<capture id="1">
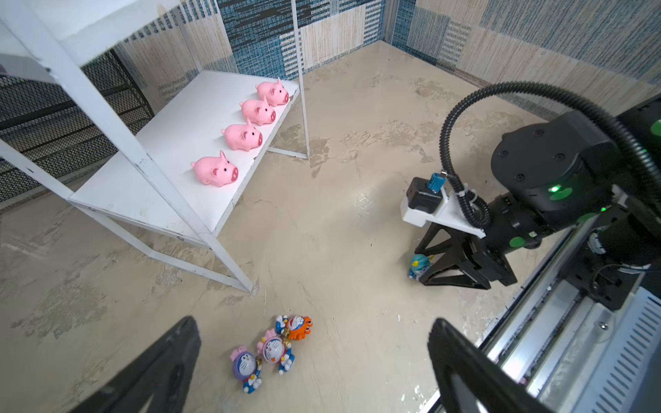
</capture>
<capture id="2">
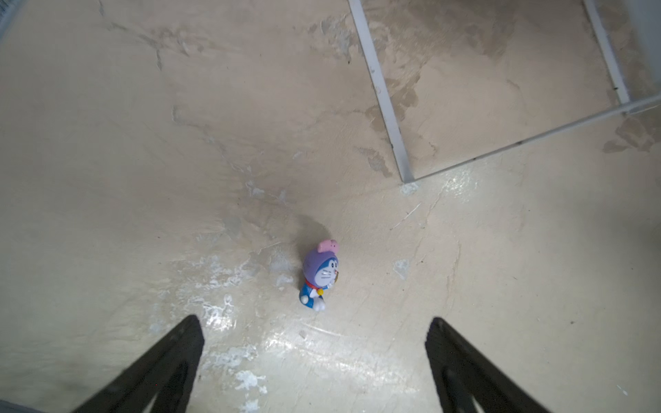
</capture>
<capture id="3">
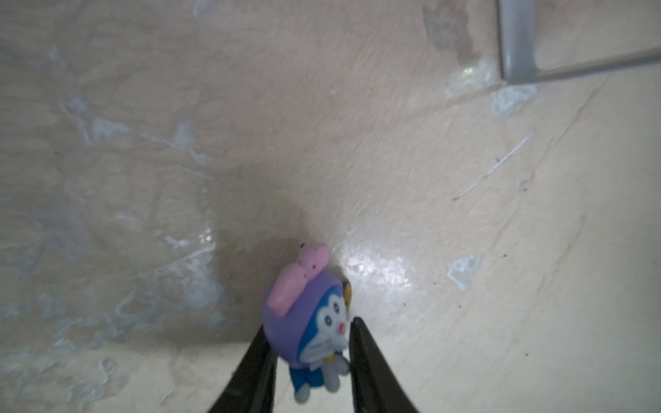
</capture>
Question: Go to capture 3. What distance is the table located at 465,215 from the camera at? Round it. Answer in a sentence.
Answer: I'd say 10cm.

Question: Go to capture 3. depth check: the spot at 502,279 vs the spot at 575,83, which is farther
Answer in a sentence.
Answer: It would be the spot at 502,279.

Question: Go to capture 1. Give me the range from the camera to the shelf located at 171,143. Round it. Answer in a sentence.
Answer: That's 33cm.

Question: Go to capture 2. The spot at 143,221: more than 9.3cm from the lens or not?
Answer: Yes

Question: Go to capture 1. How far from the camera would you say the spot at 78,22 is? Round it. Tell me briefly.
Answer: Estimated at 12cm.

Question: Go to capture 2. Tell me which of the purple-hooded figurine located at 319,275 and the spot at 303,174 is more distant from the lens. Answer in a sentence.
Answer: That would be the spot at 303,174.

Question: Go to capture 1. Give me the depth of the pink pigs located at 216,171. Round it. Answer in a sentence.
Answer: It's 26cm away.

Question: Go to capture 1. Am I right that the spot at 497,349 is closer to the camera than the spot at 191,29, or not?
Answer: Yes

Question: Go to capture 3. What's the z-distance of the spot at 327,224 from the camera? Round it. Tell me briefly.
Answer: Roughly 9cm from the viewpoint.

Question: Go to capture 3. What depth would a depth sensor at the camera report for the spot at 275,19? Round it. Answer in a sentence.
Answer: The spot at 275,19 sits about 7cm away.

